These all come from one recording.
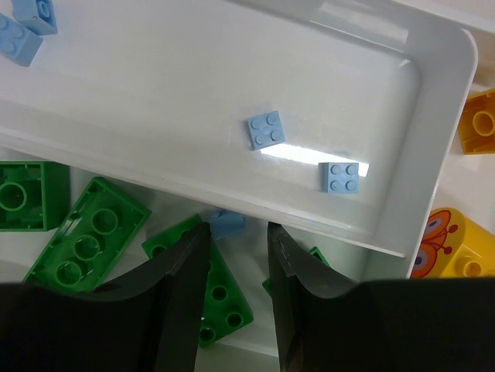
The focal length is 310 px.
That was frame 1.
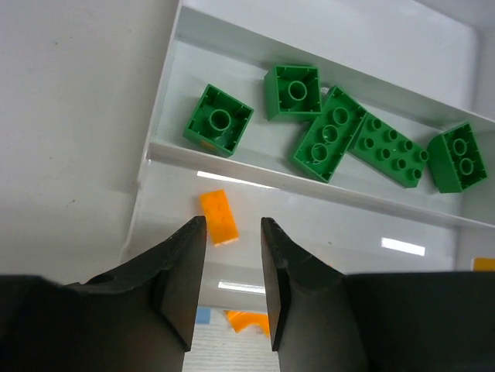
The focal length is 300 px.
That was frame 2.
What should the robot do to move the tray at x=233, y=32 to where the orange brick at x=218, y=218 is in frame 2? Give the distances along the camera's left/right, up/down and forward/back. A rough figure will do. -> Left by 9 millimetres / down by 114 millimetres / forward by 6 millimetres
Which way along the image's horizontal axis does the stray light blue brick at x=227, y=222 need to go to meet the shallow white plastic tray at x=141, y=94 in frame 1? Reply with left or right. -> Left
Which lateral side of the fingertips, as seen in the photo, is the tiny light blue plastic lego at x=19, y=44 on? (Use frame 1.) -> Left
